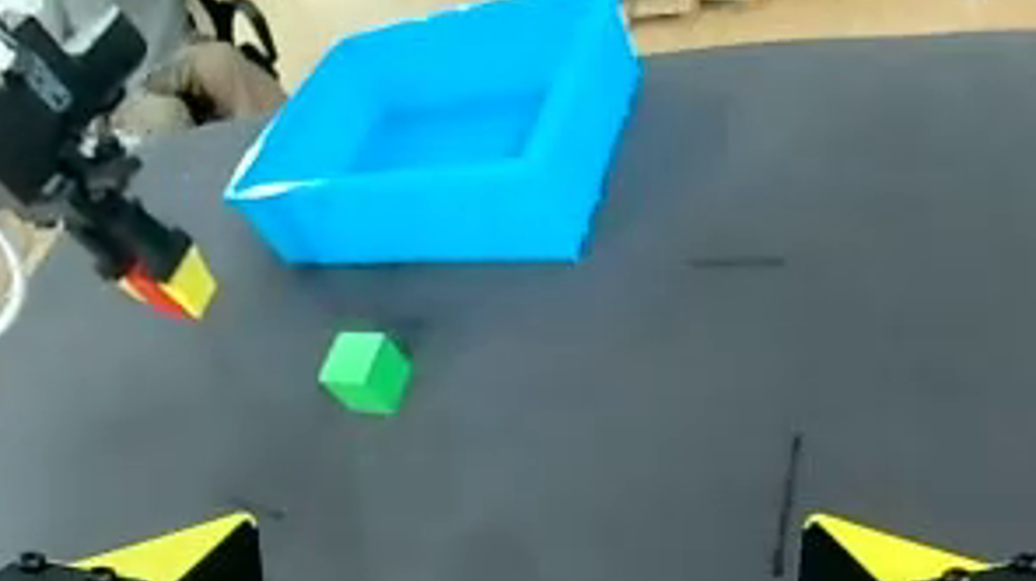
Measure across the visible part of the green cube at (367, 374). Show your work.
Real size ≈ 4.5 cm
Endpoints: (320, 374), (407, 374)
Size in pixels = 407 - 320 = 87 px
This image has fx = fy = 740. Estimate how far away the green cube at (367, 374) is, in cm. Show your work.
Depth = focal length * real size / size in pixels = 740 * 4.5 / 87 = 38.3 cm
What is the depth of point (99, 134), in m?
0.295
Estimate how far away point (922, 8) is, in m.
1.530
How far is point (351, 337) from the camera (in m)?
0.370
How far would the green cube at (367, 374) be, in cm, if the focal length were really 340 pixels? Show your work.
Depth = focal length * real size / size in pixels = 340 * 4.5 / 87 = 17.6 cm
